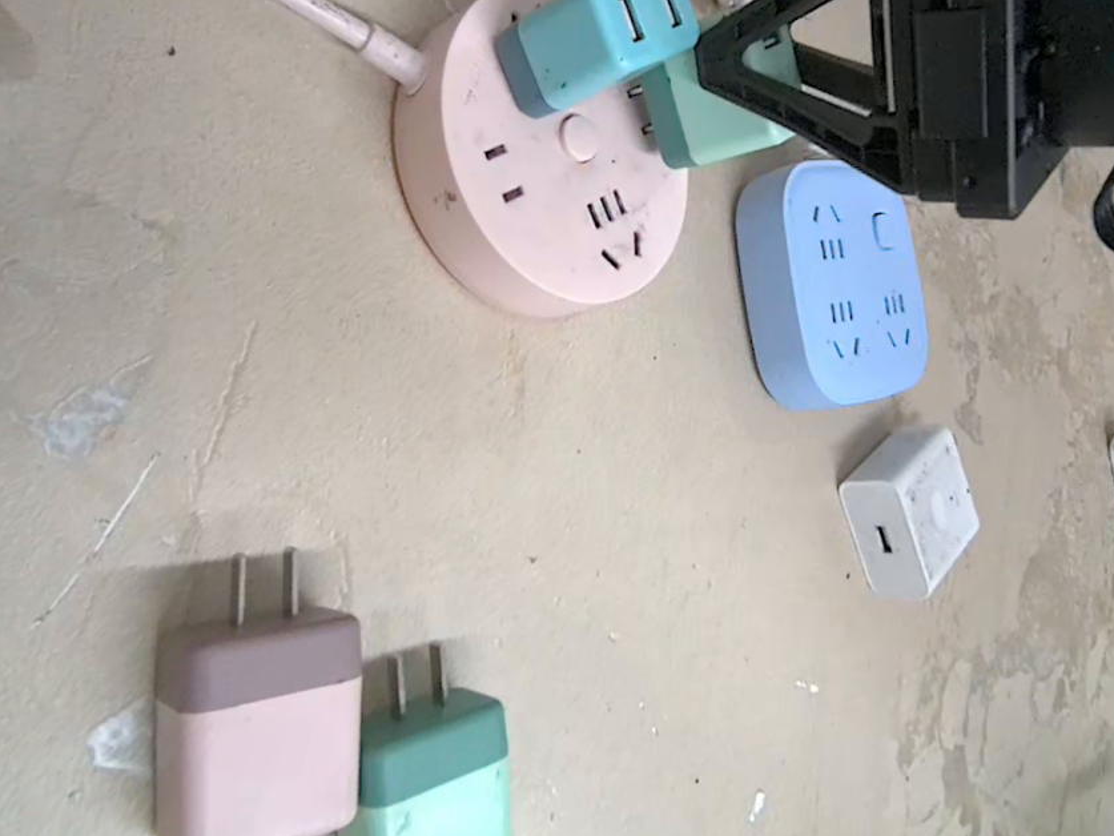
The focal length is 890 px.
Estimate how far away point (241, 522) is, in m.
0.230
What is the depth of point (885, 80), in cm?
22.5
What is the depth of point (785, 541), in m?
0.375
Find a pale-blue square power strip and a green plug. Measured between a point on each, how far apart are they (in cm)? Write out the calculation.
Pale-blue square power strip: at (829, 281), depth ≈ 37.0 cm
Green plug: at (430, 835), depth ≈ 22.6 cm
Difference across the image ≈ 18.8 cm
Depth difference = 37.0 - 22.6 = 14.4 cm
Distance = sqrt(difference across the image^2 + depth difference^2) = sqrt(18.8^2 + 14.4^2) = 23.7 cm
